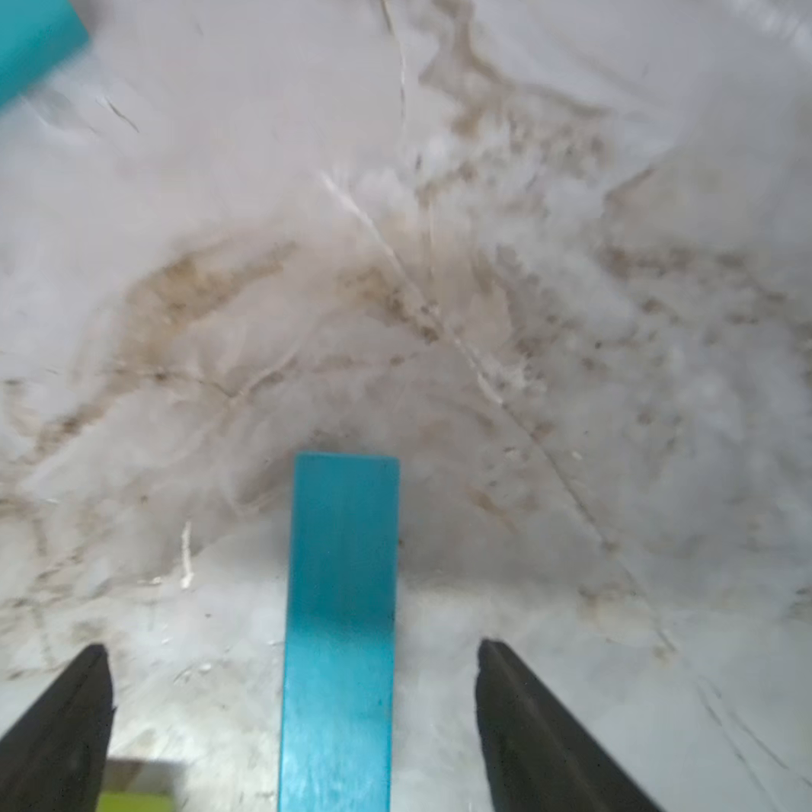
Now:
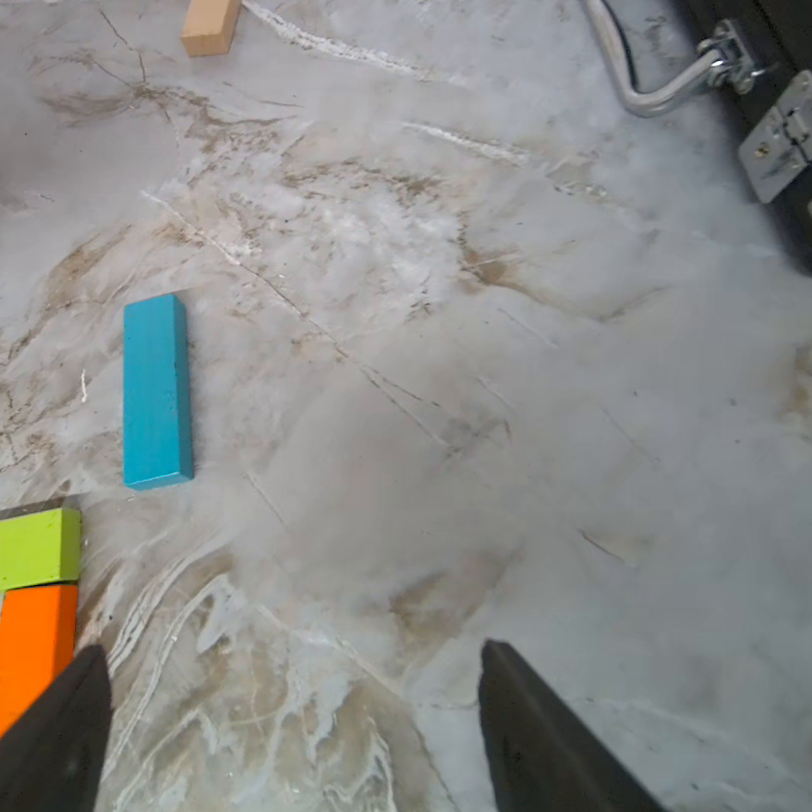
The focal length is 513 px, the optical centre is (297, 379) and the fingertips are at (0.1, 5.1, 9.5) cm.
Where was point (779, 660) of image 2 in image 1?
out of view
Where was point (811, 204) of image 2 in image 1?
out of view
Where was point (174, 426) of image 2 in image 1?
[381, 741]
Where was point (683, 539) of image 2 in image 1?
out of view
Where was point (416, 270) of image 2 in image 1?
out of view
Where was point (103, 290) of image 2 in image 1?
[233, 368]
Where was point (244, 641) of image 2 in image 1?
out of view
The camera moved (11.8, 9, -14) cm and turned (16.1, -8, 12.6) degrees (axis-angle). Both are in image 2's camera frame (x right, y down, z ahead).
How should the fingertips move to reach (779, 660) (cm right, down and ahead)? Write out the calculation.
Match in image 1: out of view, so can't triangulate
Estimated depth ~ 17.4 cm
Right of the camera ~ 16.4 cm
Down from the camera ~ 8.9 cm
Offset = (right, down, depth) - fingertips = (16.4, 8.9, 17.4) - (0.1, 5.1, 9.5) = (16.3, 3.8, 7.9) cm
If I closed now, would that point be between the fingertips? no
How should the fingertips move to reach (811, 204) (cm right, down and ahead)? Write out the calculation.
Match in image 1: out of view, so can't triangulate
Estimated depth ~ 19.4 cm
Right of the camera ~ 19.5 cm
Down from the camera ~ -6.2 cm
Offset = (right, down, depth) - fingertips = (19.5, -6.2, 19.4) - (0.1, 5.1, 9.5) = (19.4, -11.3, 9.9) cm
If I closed now, would that point be between the fingertips? no
